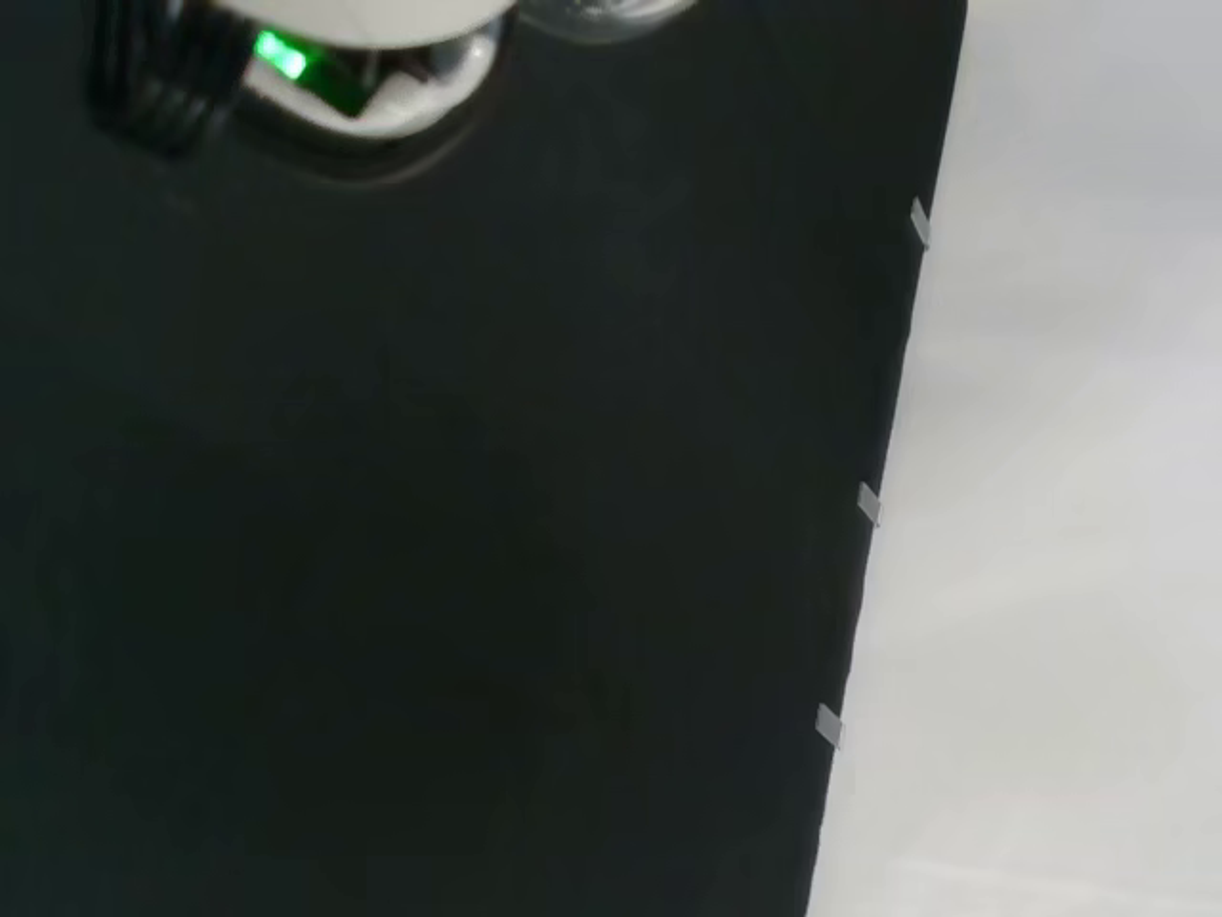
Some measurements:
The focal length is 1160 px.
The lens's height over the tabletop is 311 mm.
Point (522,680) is 0 mm above the tabletop.
